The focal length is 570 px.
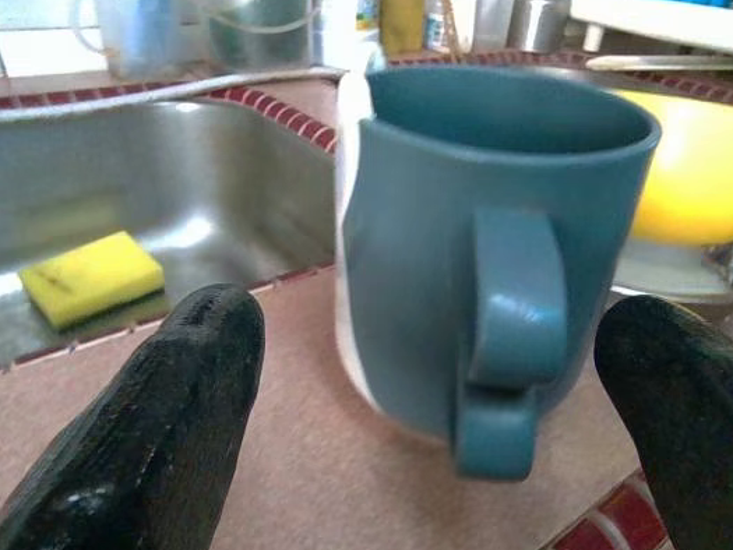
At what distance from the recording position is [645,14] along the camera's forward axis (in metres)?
0.678

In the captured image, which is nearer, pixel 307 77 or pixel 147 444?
pixel 147 444

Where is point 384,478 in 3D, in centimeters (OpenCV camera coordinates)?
(0.5, 5.7, 15.7)

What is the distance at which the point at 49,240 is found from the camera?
19.12 inches

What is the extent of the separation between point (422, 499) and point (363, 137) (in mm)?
96

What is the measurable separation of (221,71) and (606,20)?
0.514m

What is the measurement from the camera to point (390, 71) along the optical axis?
158 mm

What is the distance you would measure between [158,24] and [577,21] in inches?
22.81

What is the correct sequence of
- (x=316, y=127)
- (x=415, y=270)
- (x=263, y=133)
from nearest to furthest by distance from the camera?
(x=415, y=270)
(x=316, y=127)
(x=263, y=133)

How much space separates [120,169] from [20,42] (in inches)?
5.34

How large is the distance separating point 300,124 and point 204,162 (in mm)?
124

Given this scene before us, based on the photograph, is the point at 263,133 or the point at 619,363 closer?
the point at 619,363

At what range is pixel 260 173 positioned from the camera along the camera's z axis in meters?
0.491

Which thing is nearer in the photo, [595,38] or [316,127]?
[316,127]

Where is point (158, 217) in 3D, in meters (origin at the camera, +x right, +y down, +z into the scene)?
(-0.192, -0.054, 0.528)

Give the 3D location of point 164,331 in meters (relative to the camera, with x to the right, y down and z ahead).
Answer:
(-0.029, 0.008, 0.082)

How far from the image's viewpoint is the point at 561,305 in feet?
0.320

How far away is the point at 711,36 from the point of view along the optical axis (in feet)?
2.034

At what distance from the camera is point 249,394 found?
95mm

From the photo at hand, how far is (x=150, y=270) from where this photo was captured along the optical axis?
0.490 metres

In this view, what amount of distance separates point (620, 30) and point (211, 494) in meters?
0.803

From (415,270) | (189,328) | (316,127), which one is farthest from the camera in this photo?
(316,127)

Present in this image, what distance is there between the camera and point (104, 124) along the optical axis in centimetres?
46.8
